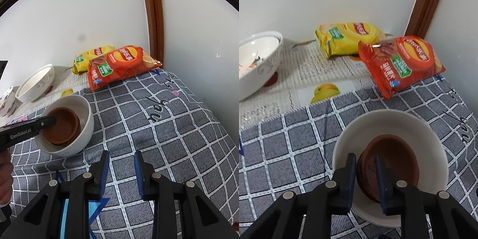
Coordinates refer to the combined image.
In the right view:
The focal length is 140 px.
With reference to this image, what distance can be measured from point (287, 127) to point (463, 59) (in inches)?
19.72

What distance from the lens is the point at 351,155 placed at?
112 millimetres

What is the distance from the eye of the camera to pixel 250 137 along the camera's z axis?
0.545 feet

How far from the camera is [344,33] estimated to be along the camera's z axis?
0.857 feet

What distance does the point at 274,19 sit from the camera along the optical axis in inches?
9.13

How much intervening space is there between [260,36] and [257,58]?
0.189 feet

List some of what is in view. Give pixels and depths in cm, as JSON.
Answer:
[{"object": "brown bowl", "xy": [395, 159], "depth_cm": 14.6}, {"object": "white bowl", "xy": [390, 121], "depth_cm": 15.8}]

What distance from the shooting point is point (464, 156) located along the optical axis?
0.611 ft

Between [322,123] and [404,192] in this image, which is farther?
[322,123]

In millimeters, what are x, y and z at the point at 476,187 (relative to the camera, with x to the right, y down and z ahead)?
(209, 121, 159)

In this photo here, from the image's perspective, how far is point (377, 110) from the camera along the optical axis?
0.493 feet

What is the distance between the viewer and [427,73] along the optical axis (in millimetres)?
250

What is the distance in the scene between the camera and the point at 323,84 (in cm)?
23.1

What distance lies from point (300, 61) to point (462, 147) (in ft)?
1.192

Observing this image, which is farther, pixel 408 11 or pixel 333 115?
pixel 408 11

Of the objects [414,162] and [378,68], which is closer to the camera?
[414,162]

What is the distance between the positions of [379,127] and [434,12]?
0.484m

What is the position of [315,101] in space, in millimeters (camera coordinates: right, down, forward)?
(-68, -28, 212)
